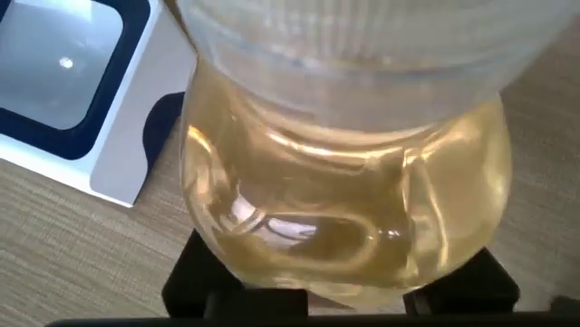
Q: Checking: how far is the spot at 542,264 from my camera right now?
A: 17.6 cm.
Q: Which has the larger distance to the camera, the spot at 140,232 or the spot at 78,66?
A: The spot at 140,232.
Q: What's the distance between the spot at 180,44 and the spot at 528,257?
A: 23.9 cm.
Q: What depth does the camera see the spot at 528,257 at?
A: 17.7 cm.
